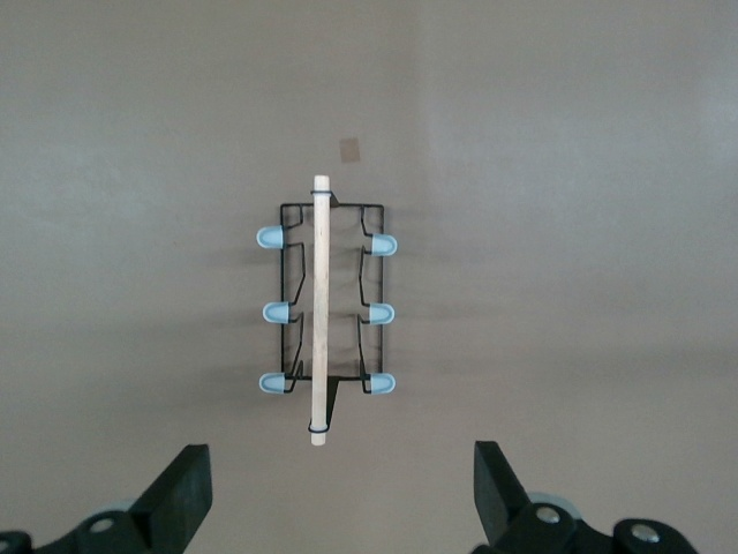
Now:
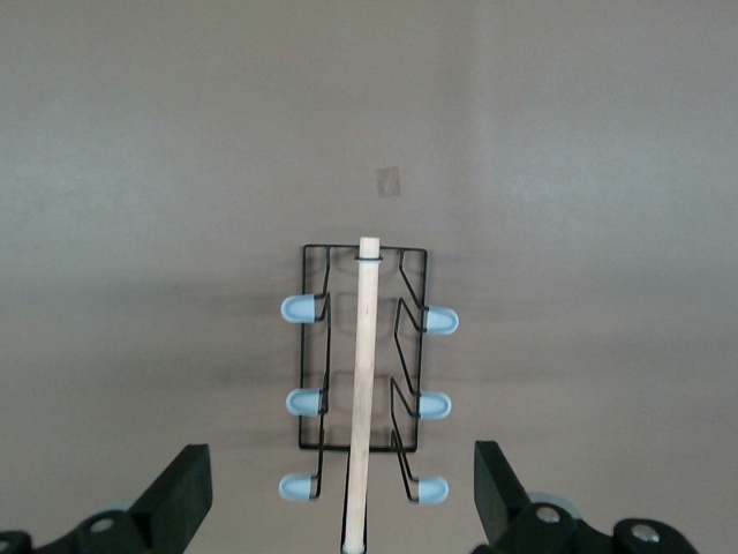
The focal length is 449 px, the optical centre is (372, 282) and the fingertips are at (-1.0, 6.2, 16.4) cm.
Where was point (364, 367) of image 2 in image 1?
[320, 276]
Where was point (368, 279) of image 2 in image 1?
[321, 208]
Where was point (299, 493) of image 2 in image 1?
[275, 387]
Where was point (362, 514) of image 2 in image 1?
[324, 397]
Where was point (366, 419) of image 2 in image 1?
[323, 318]
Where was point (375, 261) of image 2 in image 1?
[326, 193]
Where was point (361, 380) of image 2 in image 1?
[319, 287]
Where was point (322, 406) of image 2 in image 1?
[292, 317]
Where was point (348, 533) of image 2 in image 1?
[314, 414]
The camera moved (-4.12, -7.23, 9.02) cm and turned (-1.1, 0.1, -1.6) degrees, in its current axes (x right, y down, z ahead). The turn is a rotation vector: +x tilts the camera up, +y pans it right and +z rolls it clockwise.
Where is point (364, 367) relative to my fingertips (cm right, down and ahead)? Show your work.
Same point in image 1: (320, 276)
Lens distortion: small
Corrected for the turn = (320, 276) rotated by (1.1, -0.1, 1.6) degrees = (319, 266)
Parallax in y = 266 - 367 = -101 px
Pixels from centre = 266 - 282 = -16 px
Depth = (focal length * move down - pixels from centre * move ahead) / parallax = (449 * (-7.23) - (-16) * 9.02) / (-101) = (-3246.27 - (-144.32)) / (-101) = -3101.95 / (-101) = 30.7 cm
Right of the camera = (x - centre x) * depth / focal length = (364 - 372) * 30.7 / 449 = -0.5 cm
Down from the camera = (y - centre y) * depth / focal length = (367 - 282) * 30.7 / 449 = 5.8 cm
Offset = (right, down, depth) - fingertips = (-0.5, 5.8, 30.7) - (-1.0, 6.2, 16.4) = (0.5, -0.4, 14.3) cm
Is that point where the fingertips would close? no
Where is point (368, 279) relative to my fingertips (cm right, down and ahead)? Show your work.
Same point in image 1: (321, 208)
Lens distortion: small
Corrected for the turn = (321, 208) rotated by (1.1, -0.1, 1.6) degrees = (322, 198)
Parallax in y = 198 - 279 = -81 px
Pixels from centre = 198 - 282 = -84 px
Depth = (focal length * move down - pixels from centre * move ahead) / parallax = (449 * (-7.23) - (-84) * 9.02) / (-81) = (-3246.27 - (-757.68)) / (-81) = -2488.59 / (-81) = 30.7 cm
Right of the camera = (x - centre x) * depth / focal length = (368 - 372) * 30.7 / 449 = -0.3 cm
Down from the camera = (y - centre y) * depth / focal length = (279 - 282) * 30.7 / 449 = -0.2 cm
Offset = (right, down, depth) - fingertips = (-0.3, -0.2, 30.7) - (-1.0, 6.2, 16.4) = (0.7, -6.4, 14.3) cm
Is that point where the fingertips would close? no
